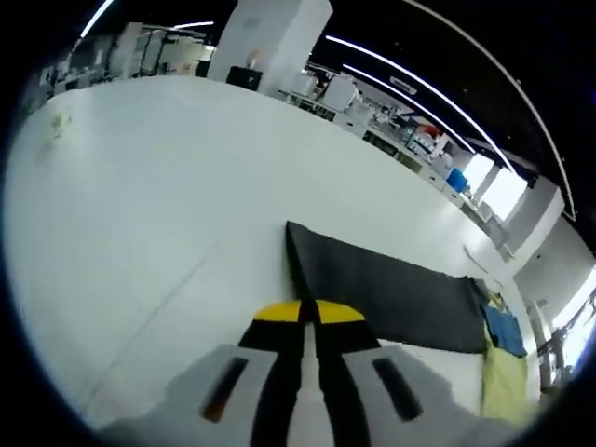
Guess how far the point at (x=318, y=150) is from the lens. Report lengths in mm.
Roughly 415 millimeters
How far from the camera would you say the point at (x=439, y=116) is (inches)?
Roughly 190.0 inches
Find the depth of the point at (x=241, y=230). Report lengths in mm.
Roughly 156 millimeters
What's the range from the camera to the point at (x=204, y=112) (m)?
Roughly 0.355 meters
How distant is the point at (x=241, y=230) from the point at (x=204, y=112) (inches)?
Roughly 14.4 inches
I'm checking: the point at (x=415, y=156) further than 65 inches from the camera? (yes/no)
Yes
